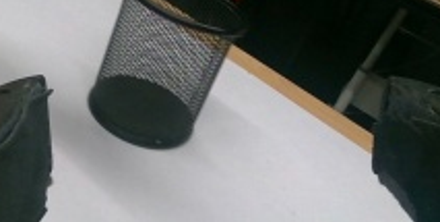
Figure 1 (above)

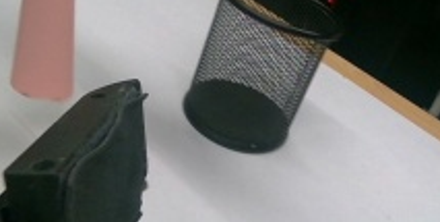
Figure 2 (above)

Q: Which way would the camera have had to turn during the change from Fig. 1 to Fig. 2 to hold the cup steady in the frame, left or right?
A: Right
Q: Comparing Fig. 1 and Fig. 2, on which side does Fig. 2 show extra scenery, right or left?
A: Left
